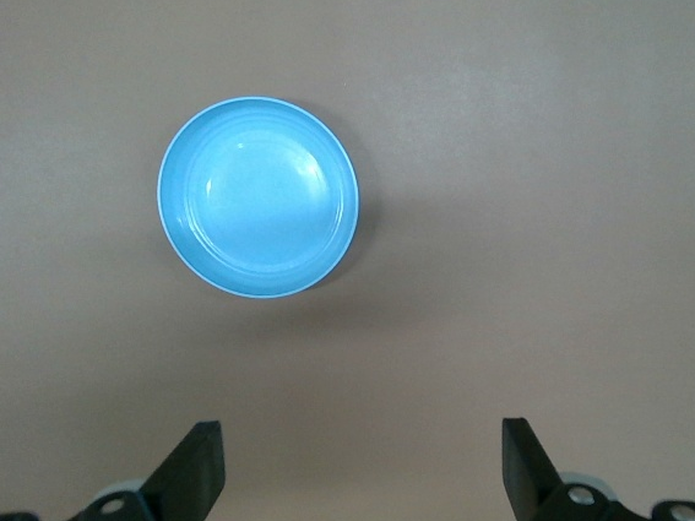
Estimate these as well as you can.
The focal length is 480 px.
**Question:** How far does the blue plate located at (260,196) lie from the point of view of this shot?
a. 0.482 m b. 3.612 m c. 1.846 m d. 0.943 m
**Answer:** a

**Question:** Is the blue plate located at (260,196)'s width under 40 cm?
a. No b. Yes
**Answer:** b

